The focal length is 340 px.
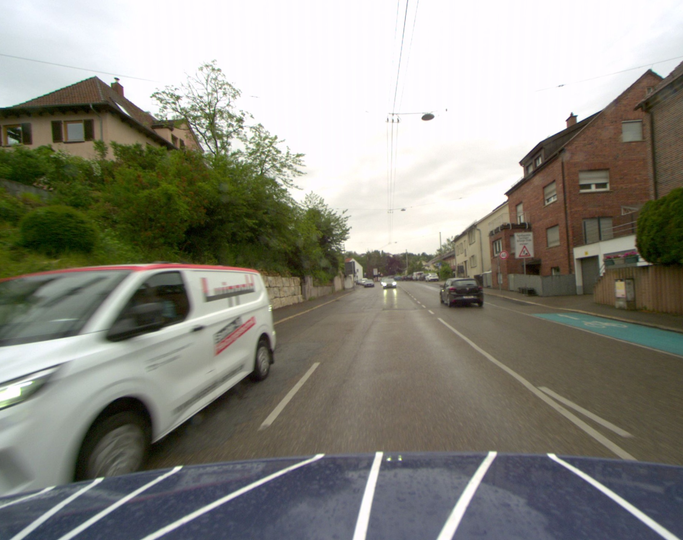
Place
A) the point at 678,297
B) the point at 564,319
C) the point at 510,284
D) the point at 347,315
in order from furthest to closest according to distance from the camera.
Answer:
1. the point at 510,284
2. the point at 347,315
3. the point at 564,319
4. the point at 678,297

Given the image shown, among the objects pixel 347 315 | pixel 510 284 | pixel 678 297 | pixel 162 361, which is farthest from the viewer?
pixel 510 284

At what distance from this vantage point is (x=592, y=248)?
54.5 ft

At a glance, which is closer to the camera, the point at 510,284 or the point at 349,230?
the point at 510,284

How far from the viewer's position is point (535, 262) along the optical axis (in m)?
23.7

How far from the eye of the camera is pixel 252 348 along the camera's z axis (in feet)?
17.7

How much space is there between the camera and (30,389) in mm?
2458

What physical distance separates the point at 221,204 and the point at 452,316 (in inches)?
451

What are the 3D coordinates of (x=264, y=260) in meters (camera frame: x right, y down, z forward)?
(-4.84, -0.57, 22.58)

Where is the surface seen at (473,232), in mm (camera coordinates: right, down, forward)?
(14972, -4184, 36303)

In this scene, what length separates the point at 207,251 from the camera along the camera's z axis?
16.8 metres

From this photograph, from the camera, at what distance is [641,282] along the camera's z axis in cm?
1073

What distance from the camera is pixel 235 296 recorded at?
17.4 feet

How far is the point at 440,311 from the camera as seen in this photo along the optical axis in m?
16.5

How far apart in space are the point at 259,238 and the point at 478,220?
22512 millimetres

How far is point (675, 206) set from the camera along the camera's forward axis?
874cm

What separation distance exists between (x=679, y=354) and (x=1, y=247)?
52.9 ft

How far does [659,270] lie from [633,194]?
444 inches

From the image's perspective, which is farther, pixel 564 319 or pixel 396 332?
pixel 564 319

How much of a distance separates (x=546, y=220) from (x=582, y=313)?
11.6m

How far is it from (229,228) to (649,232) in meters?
16.3

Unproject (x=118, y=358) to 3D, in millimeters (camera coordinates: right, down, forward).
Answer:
(-1783, 724, 2935)

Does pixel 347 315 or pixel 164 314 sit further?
pixel 347 315
